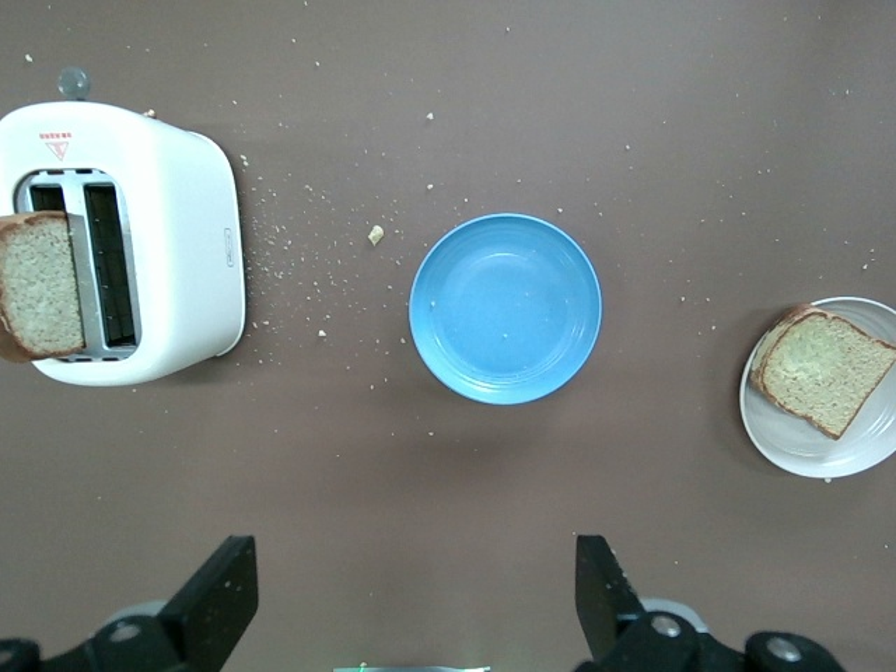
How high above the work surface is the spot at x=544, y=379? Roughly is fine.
17 millimetres
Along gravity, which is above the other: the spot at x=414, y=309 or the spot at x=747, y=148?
the spot at x=414, y=309
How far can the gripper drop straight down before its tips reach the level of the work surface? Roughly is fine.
431 millimetres
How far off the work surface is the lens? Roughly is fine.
581 millimetres
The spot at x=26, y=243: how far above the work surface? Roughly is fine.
201 millimetres
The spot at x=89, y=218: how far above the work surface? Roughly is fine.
156 millimetres
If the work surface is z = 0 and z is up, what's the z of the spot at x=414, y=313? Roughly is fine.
22 millimetres
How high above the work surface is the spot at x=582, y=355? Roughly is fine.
23 millimetres
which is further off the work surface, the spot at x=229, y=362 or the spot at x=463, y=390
the spot at x=463, y=390
